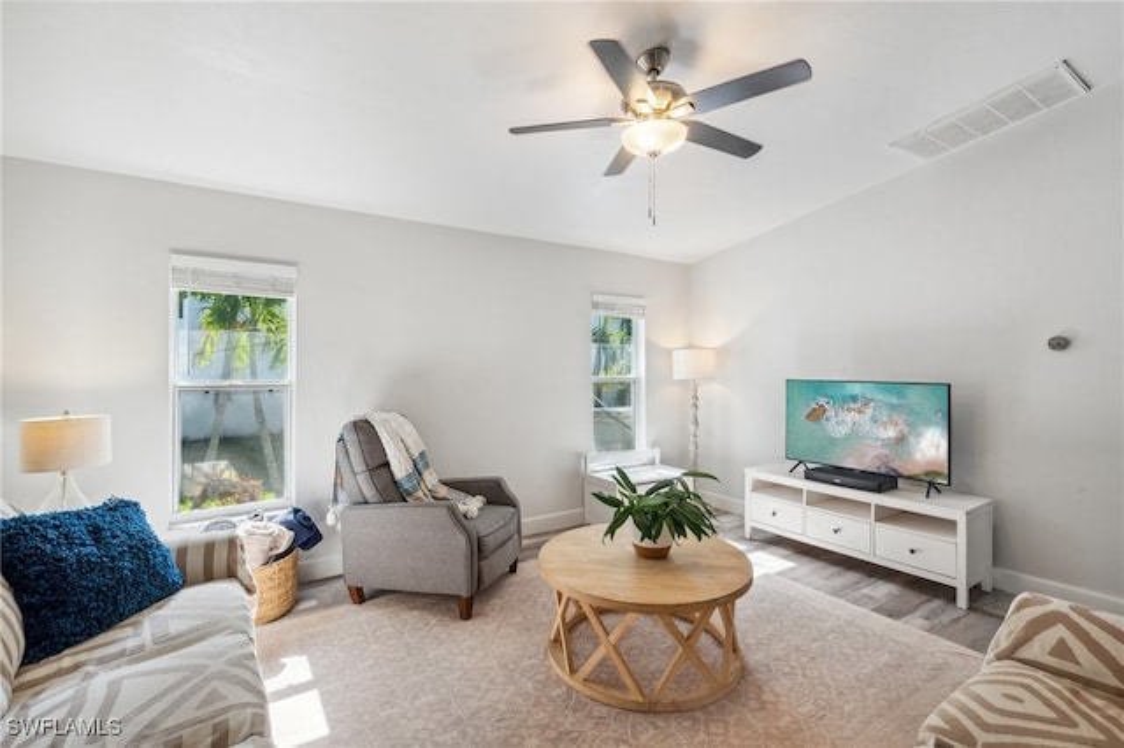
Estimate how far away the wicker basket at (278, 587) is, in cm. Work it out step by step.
Edges: (297, 550), (256, 624)
Physical size ≈ 44.4 cm
Size in the image = √((297 - 256)² + (624 - 550)²) = 85 px
Focal length ≈ 490 px
Depth = focal length · physical size / size in the image = 490 · 44.4 / 85 = 256.0 cm
